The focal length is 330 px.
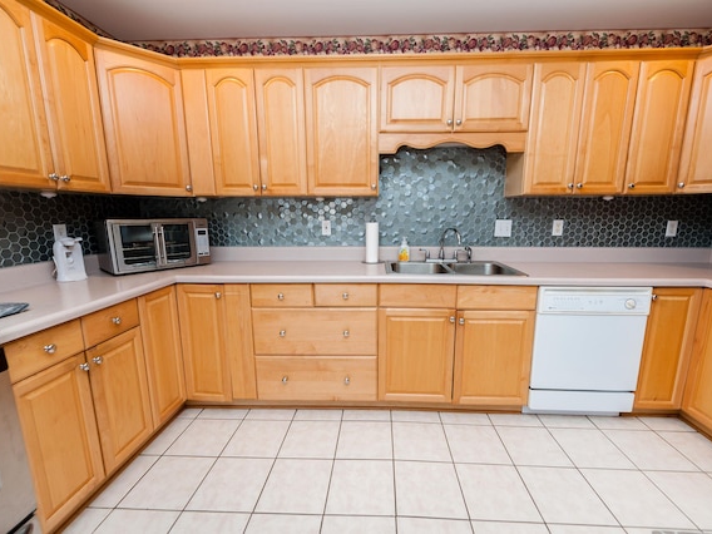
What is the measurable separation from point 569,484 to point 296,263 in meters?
1.93

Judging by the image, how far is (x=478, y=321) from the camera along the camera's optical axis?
1890 millimetres

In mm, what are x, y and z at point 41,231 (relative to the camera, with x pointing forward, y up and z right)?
(1805, 190, -1672)

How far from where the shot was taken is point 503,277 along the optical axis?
1.84 meters

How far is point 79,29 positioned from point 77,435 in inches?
73.6

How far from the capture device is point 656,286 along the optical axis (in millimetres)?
1773

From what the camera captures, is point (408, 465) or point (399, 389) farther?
point (399, 389)

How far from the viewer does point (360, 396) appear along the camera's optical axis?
2035 millimetres

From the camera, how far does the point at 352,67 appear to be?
1969mm

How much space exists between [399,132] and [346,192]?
0.49 metres

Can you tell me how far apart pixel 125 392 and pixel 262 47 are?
2.27m

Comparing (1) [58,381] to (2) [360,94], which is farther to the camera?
(2) [360,94]

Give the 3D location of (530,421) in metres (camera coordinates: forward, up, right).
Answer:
(1.95, -0.93, 1.06)

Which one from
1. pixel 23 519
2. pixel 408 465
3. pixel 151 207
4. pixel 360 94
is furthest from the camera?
pixel 151 207

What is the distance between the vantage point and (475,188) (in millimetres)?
2302

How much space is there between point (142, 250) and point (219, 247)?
1.80 ft

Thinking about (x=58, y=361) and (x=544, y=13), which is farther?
(x=544, y=13)

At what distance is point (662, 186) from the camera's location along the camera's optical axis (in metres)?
1.95

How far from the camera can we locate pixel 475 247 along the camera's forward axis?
2354 mm

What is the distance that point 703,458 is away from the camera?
162 centimetres

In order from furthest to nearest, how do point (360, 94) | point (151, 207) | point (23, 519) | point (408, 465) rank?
point (151, 207)
point (360, 94)
point (408, 465)
point (23, 519)

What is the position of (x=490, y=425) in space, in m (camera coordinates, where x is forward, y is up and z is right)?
(1.92, -0.94, 0.80)

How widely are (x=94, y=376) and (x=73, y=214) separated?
112 cm
